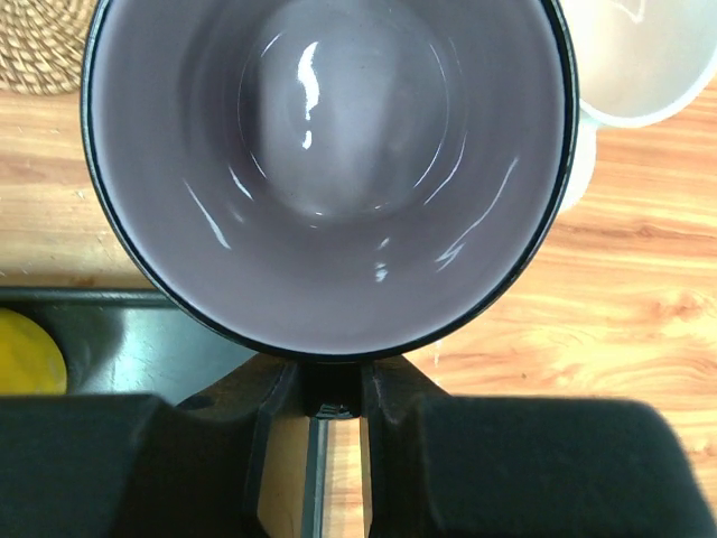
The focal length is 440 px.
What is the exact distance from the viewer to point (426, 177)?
0.126m

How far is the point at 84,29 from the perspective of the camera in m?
0.212

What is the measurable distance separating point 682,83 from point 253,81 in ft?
0.595

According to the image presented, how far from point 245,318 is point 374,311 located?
2.8 centimetres

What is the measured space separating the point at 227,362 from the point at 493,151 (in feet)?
0.687

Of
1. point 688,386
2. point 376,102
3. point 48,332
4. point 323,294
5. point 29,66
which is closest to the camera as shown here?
point 323,294

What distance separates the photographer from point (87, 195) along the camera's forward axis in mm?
230

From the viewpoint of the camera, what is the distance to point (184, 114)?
0.102 metres

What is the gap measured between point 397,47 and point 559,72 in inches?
2.12

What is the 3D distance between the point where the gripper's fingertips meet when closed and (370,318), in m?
0.054

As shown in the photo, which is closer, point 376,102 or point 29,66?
point 376,102

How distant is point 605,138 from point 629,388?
0.183 metres

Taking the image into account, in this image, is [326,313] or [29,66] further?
[29,66]

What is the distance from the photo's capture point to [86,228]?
23.3 cm

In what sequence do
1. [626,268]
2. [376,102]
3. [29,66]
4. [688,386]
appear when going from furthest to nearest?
[688,386], [626,268], [29,66], [376,102]

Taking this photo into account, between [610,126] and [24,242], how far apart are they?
290mm

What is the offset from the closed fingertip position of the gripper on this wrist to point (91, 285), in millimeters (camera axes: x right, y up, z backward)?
(-139, 9, -89)

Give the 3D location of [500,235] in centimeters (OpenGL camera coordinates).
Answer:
(3.0, 0.6, -9.1)

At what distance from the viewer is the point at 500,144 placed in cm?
9.9

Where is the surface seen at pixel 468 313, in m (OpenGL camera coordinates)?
(0.023, -0.009, -0.087)

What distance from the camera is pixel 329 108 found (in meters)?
0.130

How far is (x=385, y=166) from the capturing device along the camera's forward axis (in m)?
0.132

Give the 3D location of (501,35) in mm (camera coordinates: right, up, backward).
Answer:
(30, 48, -90)

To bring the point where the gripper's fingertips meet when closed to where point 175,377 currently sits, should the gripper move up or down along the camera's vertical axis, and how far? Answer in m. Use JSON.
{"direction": "down", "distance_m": 0.046}

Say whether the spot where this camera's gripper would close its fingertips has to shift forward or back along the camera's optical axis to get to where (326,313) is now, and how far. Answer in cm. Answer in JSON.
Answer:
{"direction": "back", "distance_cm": 4.9}

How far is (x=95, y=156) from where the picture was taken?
7.9cm

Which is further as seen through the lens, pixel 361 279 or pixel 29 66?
pixel 29 66
